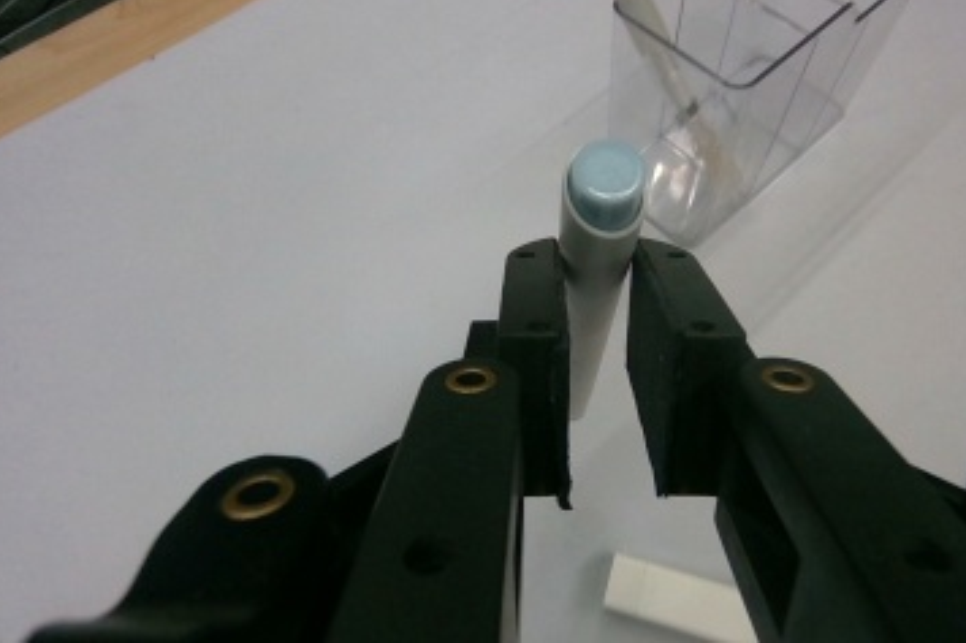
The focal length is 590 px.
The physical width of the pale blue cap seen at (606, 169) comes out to 1.3 centimeters.
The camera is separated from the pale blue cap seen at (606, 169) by 9.9 centimeters.
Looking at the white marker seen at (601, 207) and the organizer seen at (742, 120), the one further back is the organizer.
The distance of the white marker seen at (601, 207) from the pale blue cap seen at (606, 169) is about 0.7 centimeters.
